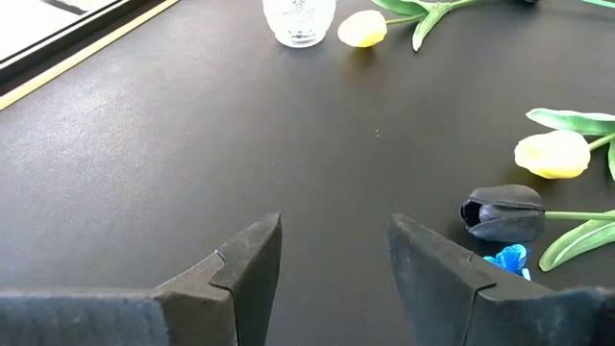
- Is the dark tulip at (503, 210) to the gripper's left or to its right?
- Right.
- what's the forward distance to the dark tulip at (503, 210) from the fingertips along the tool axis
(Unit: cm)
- 5.8 cm.
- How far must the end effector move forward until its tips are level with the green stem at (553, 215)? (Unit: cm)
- 8.1 cm.
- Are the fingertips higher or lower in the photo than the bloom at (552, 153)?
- Lower.
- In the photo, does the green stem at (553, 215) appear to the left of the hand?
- No.
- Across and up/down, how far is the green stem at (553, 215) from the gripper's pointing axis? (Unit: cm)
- 14.6 cm to the right and 3.6 cm down.
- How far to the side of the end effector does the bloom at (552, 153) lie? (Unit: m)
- 0.145 m to the right.
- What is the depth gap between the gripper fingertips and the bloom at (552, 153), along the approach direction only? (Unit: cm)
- 9.4 cm.
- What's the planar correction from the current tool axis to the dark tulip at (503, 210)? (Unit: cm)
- 9.7 cm to the right and 2.1 cm down.
